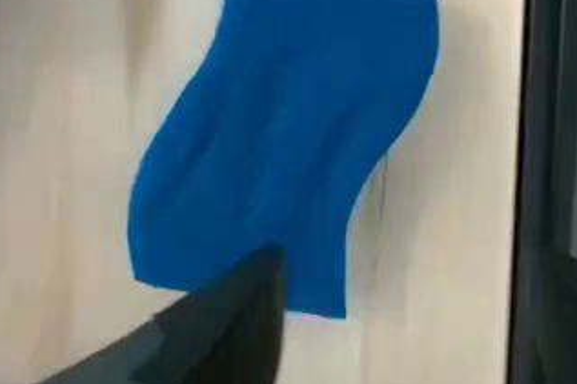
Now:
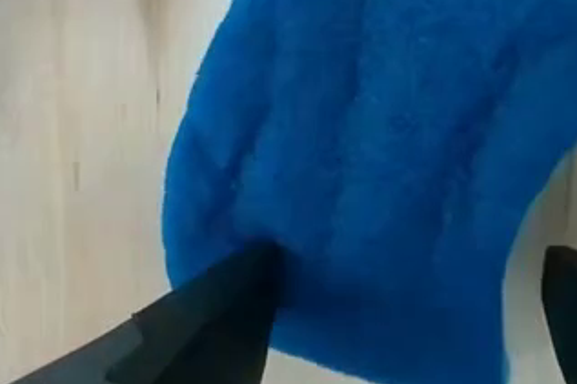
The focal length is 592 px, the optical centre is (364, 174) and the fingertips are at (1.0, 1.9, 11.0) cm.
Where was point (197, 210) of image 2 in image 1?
[157, 193]
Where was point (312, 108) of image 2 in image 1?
[232, 136]
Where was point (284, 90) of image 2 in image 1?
[217, 125]
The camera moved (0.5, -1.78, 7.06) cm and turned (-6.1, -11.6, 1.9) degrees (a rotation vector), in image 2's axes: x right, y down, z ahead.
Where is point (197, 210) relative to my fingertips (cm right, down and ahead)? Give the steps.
Match in image 1: (157, 193)
Lens distortion: small
Without the rotation = (157, 193) rotated by (6.1, 11.6, -1.9) degrees = (284, 135)
Shift in x = 284 - 197 = 87 px
Pixels from centre = 284 - 364 = -80 px
Depth = (focal length * move right - pixels from centre * move ahead) / shift = (592 * 0.5 - (-80) * 7.06) / 87 = (296 - (-564.8)) / 87 = 860.8 / 87 = 9.9 cm
Right of the camera = (x - centre x) * depth / focal length = (197 - 364) * 9.9 / 592 = -2.8 cm
Down from the camera = (y - centre y) * depth / focal length = (210 - 174) * 9.9 / 592 = 0.6 cm
From the fingertips = (right, down, depth) - fingertips = (-2.8, 0.6, 9.9) - (1.0, 1.9, 11.0) = (-3.8, -1.3, -1.1) cm
Between the fingers? maybe
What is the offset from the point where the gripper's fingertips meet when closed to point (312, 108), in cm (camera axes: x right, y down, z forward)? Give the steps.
Match in image 1: (232, 136)
Lens distortion: small
Without the rotation = (232, 136) rotated by (6.1, 11.6, -1.9) degrees = (351, 76)
Shift in x = 351 - 312 = 39 px
Pixels from centre = 351 - 364 = -13 px
Depth = (focal length * move right - pixels from centre * move ahead) / shift = (592 * 0.5 - (-13) * 7.06) / 39 = (296 - (-91.78)) / 39 = 387.78 / 39 = 9.9 cm
Right of the camera = (x - centre x) * depth / focal length = (312 - 364) * 9.9 / 592 = -0.9 cm
Down from the camera = (y - centre y) * depth / focal length = (108 - 174) * 9.9 / 592 = -1.1 cm
From the fingertips = (right, down, depth) - fingertips = (-0.9, -1.1, 9.9) - (1.0, 1.9, 11.0) = (-1.9, -3.0, -1.1) cm
Between the fingers? no
